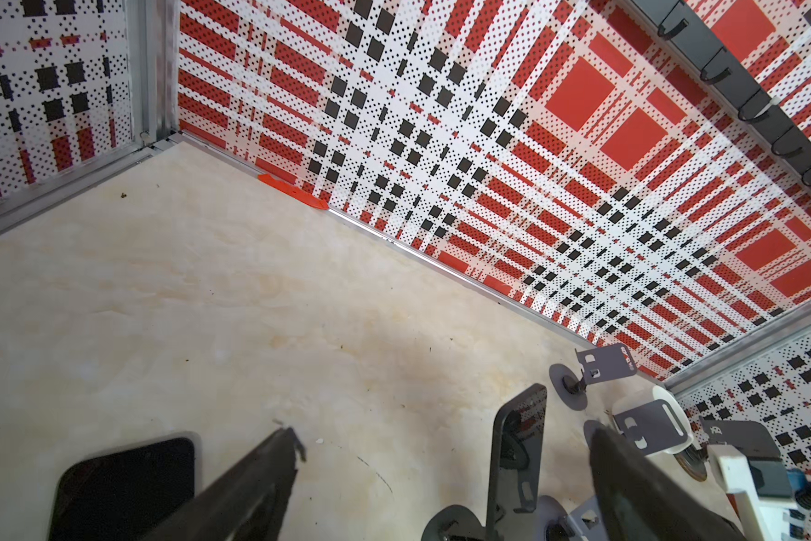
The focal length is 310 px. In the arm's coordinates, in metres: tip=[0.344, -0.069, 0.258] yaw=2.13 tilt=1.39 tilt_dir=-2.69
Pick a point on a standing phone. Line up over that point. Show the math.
Standing phone: at (518, 427)
Where the gripper would land: below the image
Error right in the image ≈ 0.121 m
Error up in the image ≈ 0.071 m
Image right, in the arm's axes = (cos(yaw), sin(yaw)) = (cos(2.13), sin(2.13)) = (-0.531, 0.848)
Image up, in the arm's axes = (-sin(yaw), cos(yaw)) = (-0.848, -0.531)
Move = error right × image right + error up × image up = 0.121 × (-0.531, 0.848) + 0.071 × (-0.848, -0.531) = (-0.124, 0.065) m
Goal = tip + move = (0.344, -0.069) + (-0.124, 0.065) = (0.220, -0.004) m
Length of the move = √((-0.124)² + 0.065²) = 0.140 m
Already lined up (within 0.02 m)? 0.140 ≥ 0.02, so no
